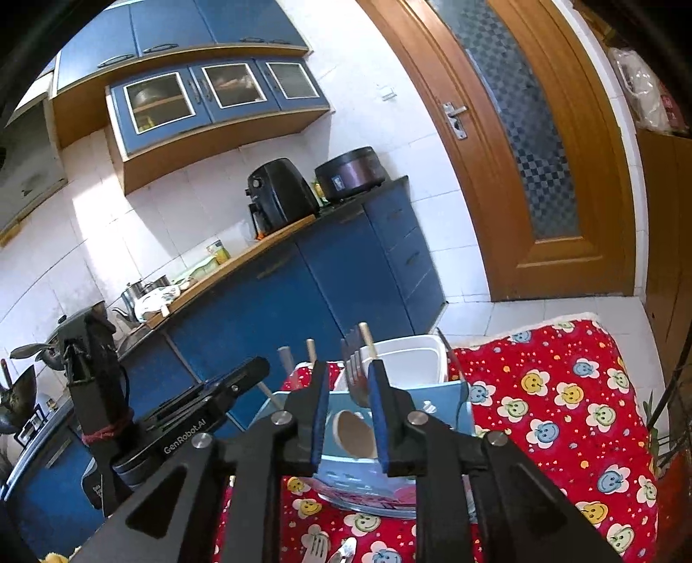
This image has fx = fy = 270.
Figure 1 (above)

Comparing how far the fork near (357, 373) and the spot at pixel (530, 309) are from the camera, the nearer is the fork near (357, 373).
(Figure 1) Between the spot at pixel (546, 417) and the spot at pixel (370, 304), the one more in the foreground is the spot at pixel (546, 417).
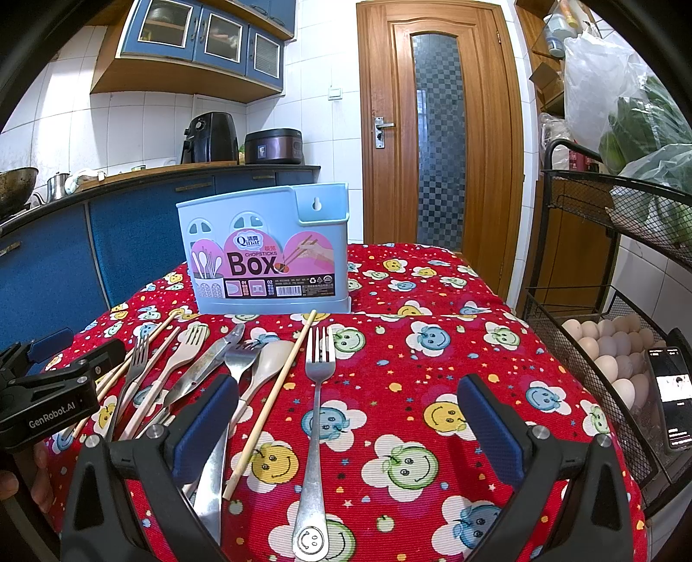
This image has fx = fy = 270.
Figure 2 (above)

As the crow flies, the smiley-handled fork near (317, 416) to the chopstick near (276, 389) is four centimetres.
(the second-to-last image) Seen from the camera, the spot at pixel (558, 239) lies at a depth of ninety-one centimetres.
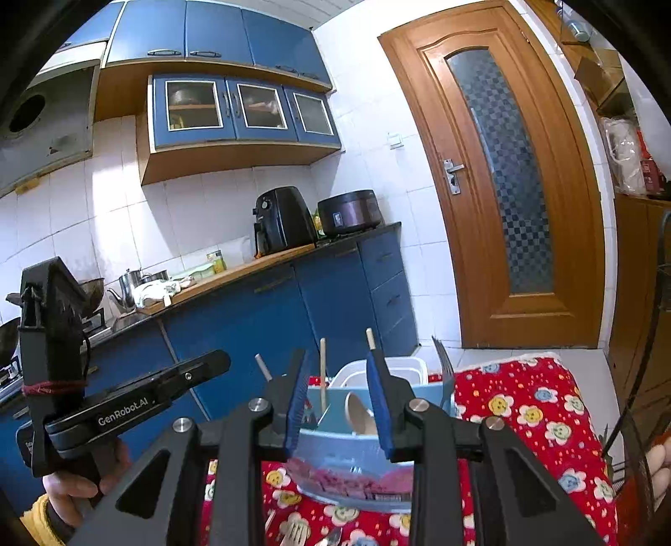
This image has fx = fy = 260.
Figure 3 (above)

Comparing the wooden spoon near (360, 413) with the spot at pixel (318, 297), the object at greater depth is the spot at pixel (318, 297).
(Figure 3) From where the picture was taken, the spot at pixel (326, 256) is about ninety-seven centimetres away.
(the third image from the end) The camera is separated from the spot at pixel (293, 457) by seven centimetres.
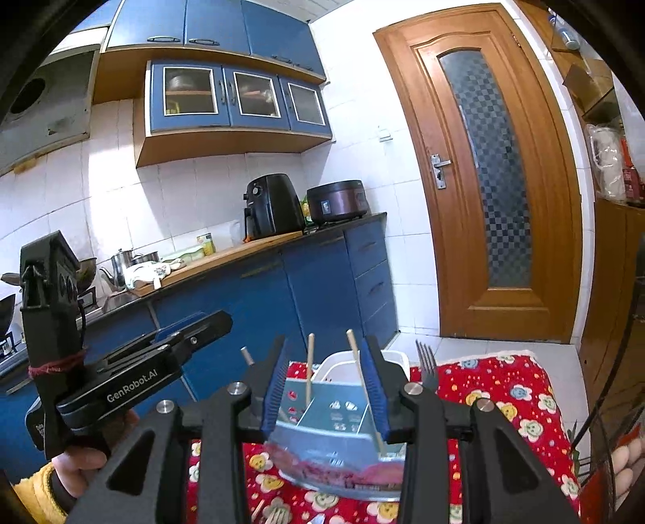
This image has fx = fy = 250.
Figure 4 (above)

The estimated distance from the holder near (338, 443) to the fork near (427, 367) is ten centimetres.
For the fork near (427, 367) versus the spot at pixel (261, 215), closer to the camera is the fork near (427, 367).
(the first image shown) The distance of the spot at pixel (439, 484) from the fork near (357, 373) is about twelve centimetres.
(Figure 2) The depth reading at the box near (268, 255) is twenty-five centimetres.
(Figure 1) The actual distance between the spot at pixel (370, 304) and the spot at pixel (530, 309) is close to eighty-four centimetres.
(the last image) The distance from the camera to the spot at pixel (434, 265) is one hundred twenty-nine centimetres.
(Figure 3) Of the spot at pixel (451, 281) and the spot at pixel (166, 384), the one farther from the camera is the spot at pixel (451, 281).
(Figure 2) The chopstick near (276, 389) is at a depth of seventeen centimetres.
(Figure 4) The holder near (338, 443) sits seventeen centimetres from the camera.
